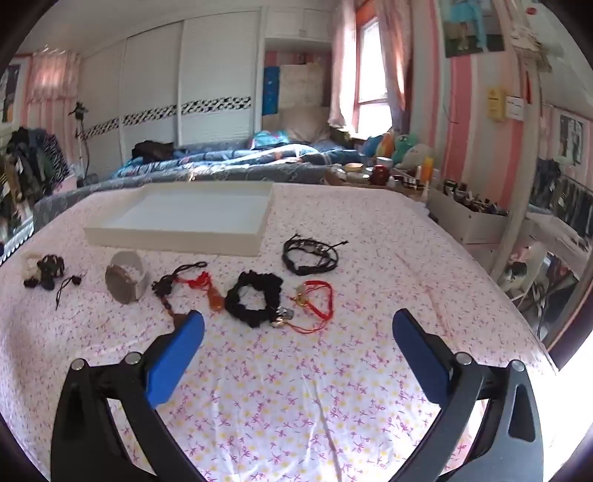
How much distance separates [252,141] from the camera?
2.328 m

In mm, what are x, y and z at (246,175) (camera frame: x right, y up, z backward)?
(-202, 274, -879)

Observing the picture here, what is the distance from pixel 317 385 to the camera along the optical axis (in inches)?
5.82

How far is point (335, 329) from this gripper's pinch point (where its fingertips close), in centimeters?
8.8

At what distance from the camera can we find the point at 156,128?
2.319 m

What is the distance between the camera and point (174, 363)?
0.231ft

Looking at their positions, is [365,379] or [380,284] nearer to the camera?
[365,379]

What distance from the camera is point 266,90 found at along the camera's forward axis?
2453mm

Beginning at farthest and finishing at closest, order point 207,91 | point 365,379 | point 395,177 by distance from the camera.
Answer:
point 207,91 → point 395,177 → point 365,379

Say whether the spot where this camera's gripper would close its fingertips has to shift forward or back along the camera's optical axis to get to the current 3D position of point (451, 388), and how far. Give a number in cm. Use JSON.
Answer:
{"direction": "back", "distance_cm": 7.9}

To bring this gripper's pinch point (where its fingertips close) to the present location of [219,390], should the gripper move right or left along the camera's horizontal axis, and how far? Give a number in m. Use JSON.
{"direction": "left", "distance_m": 0.058}

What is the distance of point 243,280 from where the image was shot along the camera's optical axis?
0.239 metres

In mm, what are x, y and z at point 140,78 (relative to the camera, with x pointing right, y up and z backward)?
(-2095, 2204, -1886)

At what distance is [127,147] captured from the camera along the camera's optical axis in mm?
2344

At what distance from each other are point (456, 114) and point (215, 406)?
4.092 feet

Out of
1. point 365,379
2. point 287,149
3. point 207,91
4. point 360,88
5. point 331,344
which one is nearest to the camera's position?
point 365,379

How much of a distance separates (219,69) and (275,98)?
0.845 meters

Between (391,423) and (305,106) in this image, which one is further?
(305,106)

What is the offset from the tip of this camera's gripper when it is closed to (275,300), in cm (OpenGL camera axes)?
(-2.1, -1.8, -8.4)

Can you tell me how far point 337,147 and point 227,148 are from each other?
1244 mm

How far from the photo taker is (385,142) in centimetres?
126.9

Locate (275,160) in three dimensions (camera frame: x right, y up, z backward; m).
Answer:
(-0.142, 0.561, -1.475)

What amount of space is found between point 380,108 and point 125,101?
3226mm

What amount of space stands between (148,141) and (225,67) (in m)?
1.286

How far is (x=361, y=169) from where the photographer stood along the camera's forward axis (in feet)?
2.524

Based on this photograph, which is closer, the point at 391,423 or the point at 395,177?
the point at 391,423

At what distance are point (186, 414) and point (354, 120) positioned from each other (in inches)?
102.21
